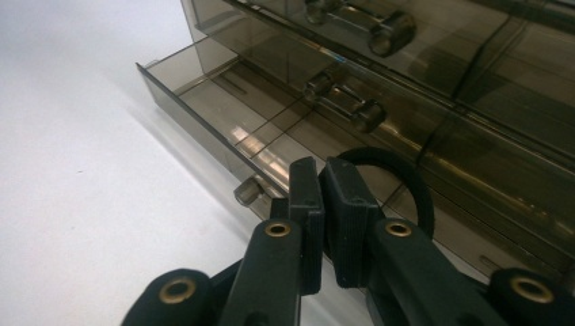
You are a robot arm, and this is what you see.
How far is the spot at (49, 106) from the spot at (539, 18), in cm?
roughly 24.8 centimeters
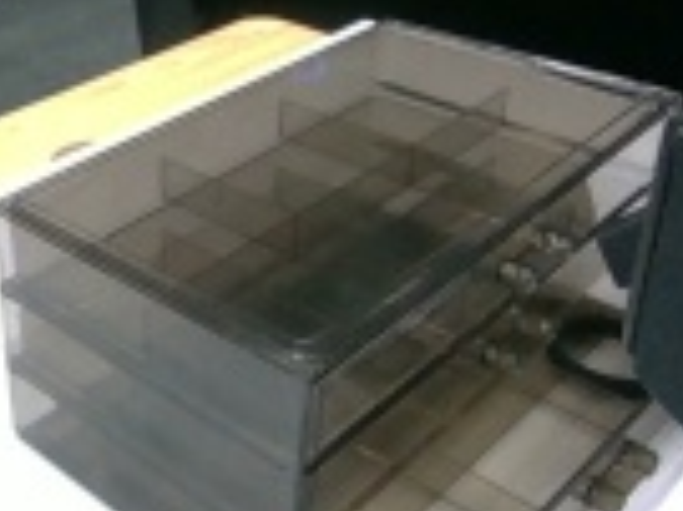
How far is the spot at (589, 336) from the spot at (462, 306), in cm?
roughly 12.9 centimeters
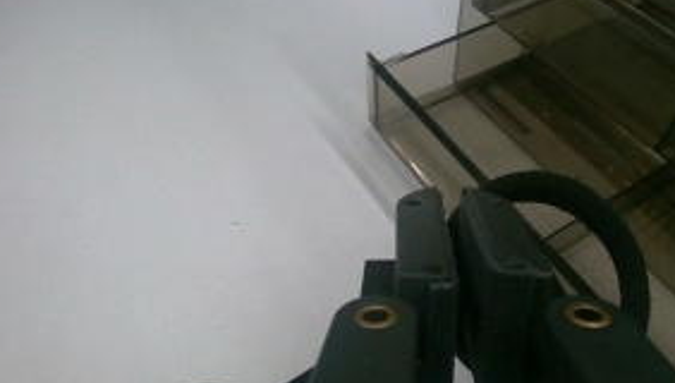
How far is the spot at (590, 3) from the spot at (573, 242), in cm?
roughly 7.0 centimeters
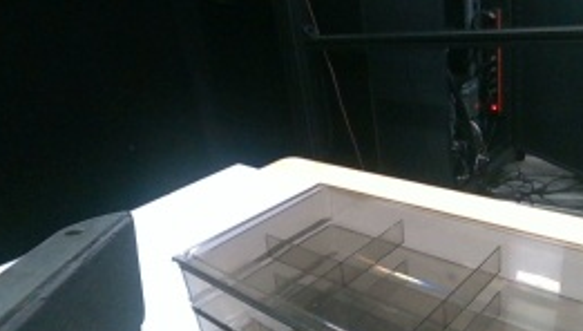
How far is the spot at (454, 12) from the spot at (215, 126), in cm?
roughly 120.5 centimeters
